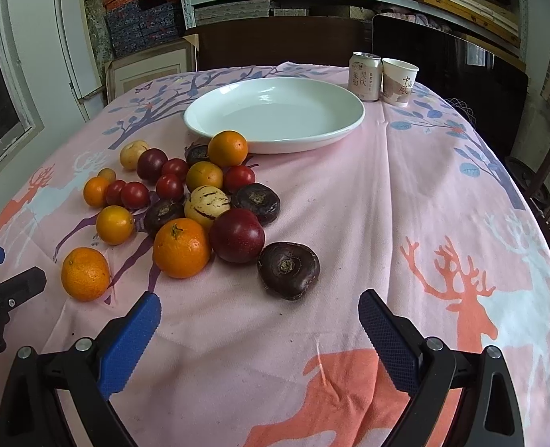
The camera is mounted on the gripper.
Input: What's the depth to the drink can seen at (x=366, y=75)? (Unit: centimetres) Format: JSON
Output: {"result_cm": 36.0}
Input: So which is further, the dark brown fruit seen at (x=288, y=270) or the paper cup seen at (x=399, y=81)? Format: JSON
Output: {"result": "paper cup"}
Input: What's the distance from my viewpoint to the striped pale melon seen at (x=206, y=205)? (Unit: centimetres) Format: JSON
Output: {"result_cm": 18.9}
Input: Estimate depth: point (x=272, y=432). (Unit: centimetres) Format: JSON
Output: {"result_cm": 10.3}
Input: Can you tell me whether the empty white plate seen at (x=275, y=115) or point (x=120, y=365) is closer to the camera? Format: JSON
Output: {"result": "point (x=120, y=365)"}
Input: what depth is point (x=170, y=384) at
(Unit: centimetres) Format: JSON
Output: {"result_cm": 12.3}
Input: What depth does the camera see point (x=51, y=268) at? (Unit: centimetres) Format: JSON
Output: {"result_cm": 18.2}
